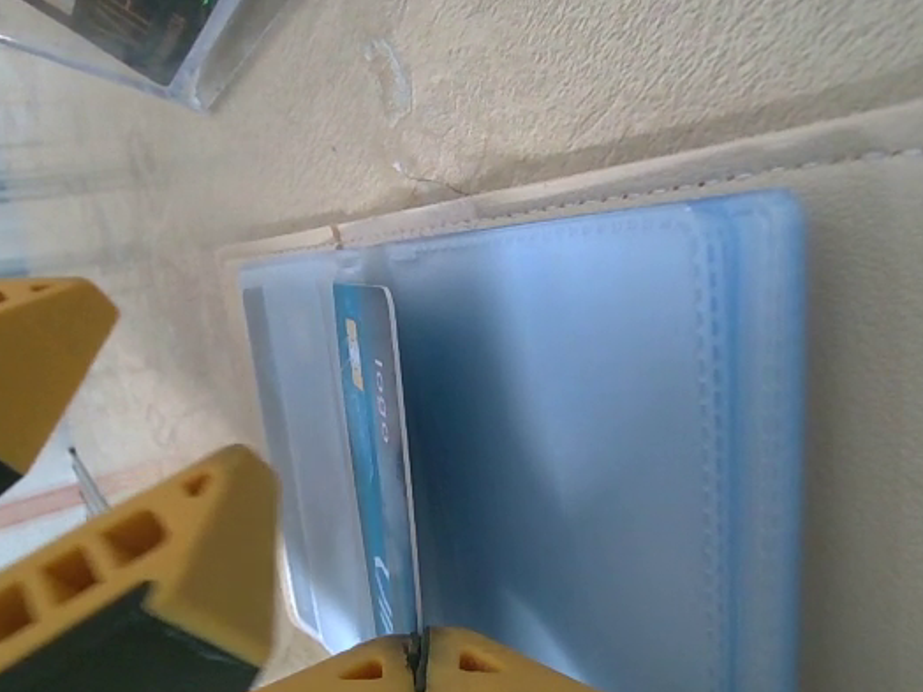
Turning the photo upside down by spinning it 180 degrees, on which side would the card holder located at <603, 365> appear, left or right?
left

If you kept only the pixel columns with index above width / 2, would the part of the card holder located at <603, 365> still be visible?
yes

